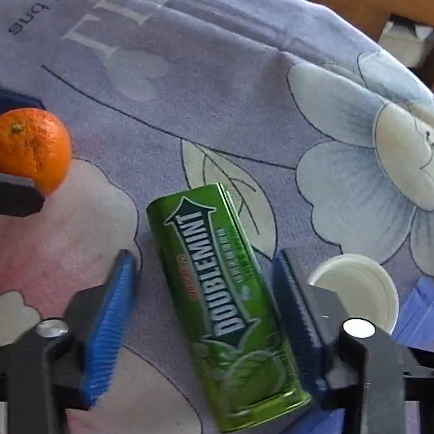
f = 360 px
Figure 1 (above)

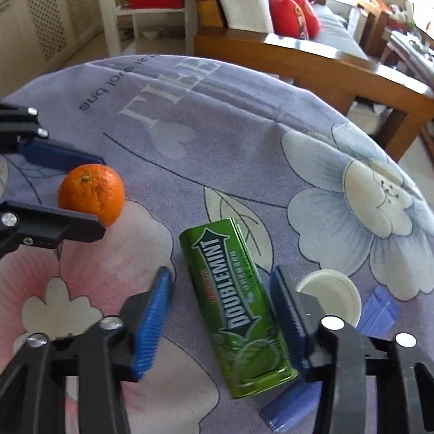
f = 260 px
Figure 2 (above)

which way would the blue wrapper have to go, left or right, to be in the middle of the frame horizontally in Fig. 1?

left

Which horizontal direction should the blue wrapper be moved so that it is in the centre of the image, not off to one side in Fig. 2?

left

